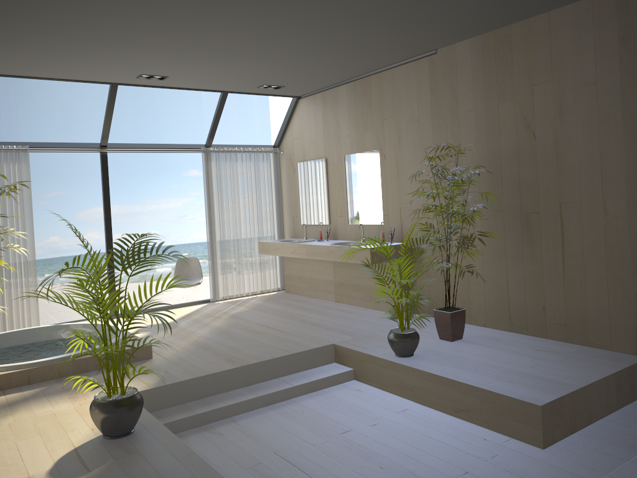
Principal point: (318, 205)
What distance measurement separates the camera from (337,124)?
6.98 metres

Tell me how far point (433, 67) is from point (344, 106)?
1509 millimetres

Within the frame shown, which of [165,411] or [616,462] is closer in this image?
[616,462]

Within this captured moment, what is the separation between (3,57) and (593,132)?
510 centimetres

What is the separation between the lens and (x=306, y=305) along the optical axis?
6.90m

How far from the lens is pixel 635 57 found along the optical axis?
13.2ft

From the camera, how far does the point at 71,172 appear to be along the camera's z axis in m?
16.1

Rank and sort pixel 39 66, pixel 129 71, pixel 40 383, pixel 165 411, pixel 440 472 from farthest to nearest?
pixel 129 71, pixel 39 66, pixel 40 383, pixel 165 411, pixel 440 472

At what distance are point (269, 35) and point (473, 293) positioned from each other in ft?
10.1

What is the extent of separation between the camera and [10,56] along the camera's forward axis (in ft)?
16.3

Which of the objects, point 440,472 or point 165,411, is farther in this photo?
point 165,411

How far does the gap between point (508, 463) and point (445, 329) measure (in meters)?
1.74

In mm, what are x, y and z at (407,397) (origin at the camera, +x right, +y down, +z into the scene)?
(682, 1472, 4235)

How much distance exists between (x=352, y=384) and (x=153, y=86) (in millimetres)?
4078

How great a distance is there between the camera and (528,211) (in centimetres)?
482

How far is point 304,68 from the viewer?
19.7 feet

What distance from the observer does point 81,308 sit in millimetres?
3080

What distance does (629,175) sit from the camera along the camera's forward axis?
4.11 metres

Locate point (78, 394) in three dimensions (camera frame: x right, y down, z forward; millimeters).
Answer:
(-1743, 1365, 3993)

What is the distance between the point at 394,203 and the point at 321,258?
108cm

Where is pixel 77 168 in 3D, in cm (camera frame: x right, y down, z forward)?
(-707, -108, 1614)

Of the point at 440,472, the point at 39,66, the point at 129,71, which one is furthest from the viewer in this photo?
the point at 129,71

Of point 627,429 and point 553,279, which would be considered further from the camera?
point 553,279
